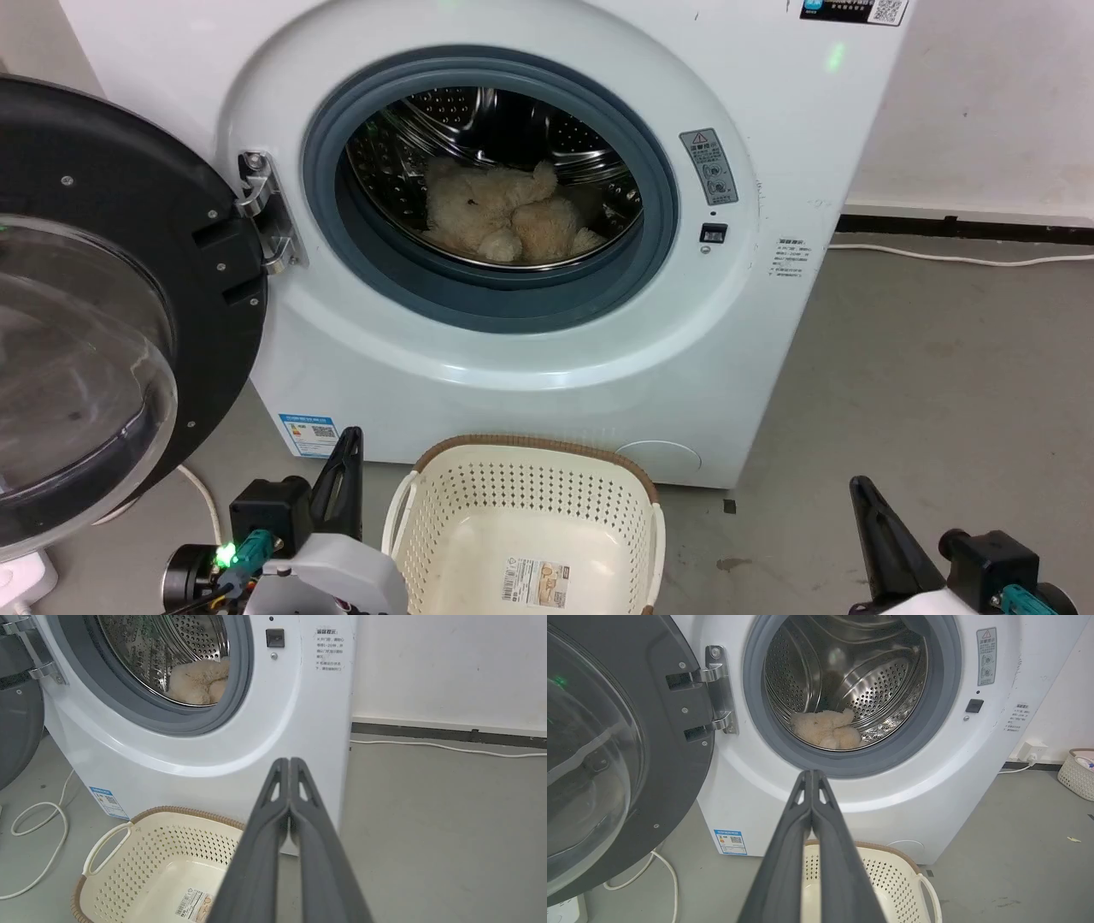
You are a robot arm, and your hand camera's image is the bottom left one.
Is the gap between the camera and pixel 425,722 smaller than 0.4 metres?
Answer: No.
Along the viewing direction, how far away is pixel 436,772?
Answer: Estimated at 78.5 centimetres.
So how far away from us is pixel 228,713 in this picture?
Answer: Its depth is about 41.3 centimetres.
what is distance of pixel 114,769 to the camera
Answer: Roughly 58.2 centimetres from the viewpoint.
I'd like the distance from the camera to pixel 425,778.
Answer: Maybe 77.4 centimetres.
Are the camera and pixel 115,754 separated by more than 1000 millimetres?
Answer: No.
